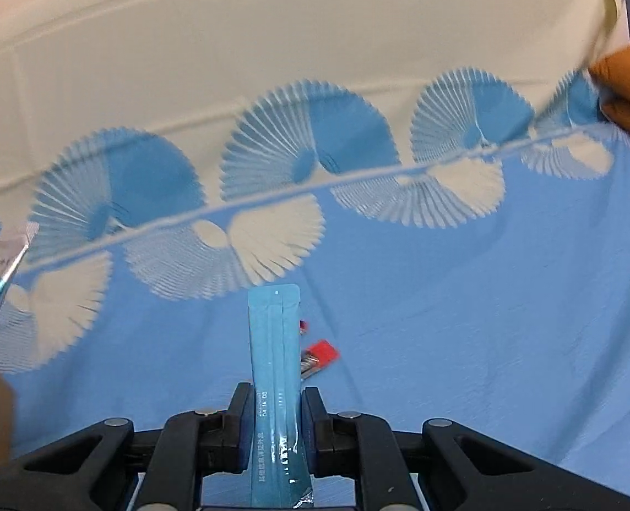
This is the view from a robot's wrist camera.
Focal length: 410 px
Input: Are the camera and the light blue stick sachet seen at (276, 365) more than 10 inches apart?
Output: no
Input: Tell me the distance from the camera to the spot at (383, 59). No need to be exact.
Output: Looks like 23 inches.
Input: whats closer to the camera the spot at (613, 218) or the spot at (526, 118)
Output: Closer: the spot at (613, 218)
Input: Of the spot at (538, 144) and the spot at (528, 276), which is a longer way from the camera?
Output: The spot at (538, 144).
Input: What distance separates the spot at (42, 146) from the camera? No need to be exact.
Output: 19 inches.
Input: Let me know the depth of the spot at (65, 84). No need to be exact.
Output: I'd say 19 inches.
